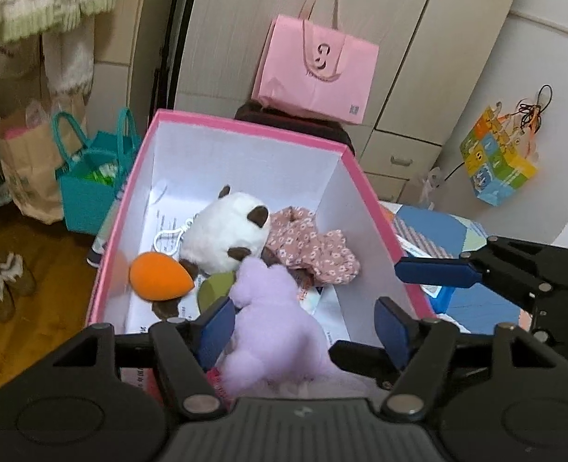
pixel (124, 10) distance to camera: 33.7 inches
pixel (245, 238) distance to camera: 11.5 inches
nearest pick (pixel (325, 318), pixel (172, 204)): Pixel (325, 318)
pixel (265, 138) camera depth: 13.7 inches
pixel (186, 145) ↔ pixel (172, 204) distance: 2.9 inches
